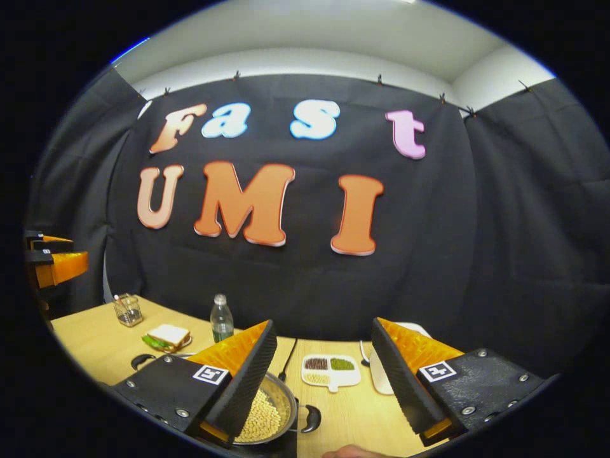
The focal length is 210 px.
the surface at (460,250) further than 26 cm from cam
(Y/N)
Y

If I drew a straight line from the surface at (234,311) to the dark utensil at (288,357), how long would it be? Answer in centimeters.
roughly 29.1 cm

The dark utensil at (288,357) is how far from the camera? Answer in centimeters.
roughly 49.8 cm

Say the depth of the surface at (297,326). Answer in centimeters.
roughly 66.0 cm

Nearer to camera: the surface at (326,352), or the surface at (234,311)?
the surface at (326,352)

What is the distance between the camera and the surface at (342,186)? Answer in centimeters.
roughly 65.9 cm

